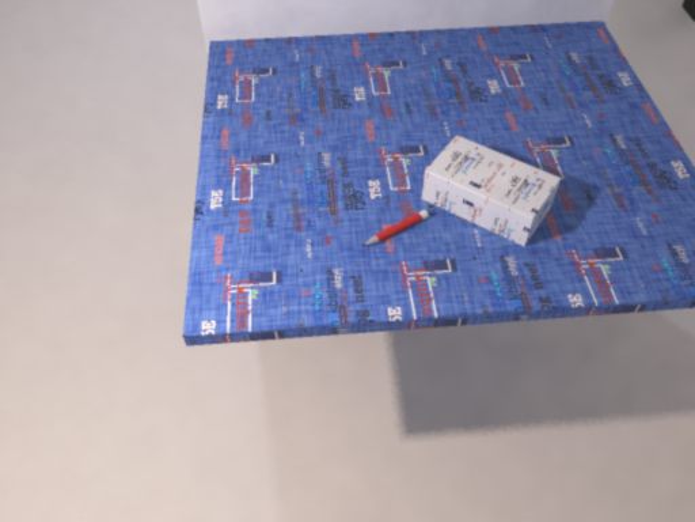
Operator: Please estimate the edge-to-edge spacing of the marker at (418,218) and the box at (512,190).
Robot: 2.9 cm
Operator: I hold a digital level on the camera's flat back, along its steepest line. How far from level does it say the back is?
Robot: 39 degrees
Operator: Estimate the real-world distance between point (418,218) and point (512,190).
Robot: 15.1 cm
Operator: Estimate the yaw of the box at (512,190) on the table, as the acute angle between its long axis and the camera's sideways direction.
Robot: 35 degrees
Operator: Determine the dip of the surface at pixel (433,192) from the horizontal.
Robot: 90 degrees
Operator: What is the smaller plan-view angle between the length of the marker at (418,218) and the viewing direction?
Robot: 57 degrees
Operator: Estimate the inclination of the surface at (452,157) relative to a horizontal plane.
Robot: 0 degrees
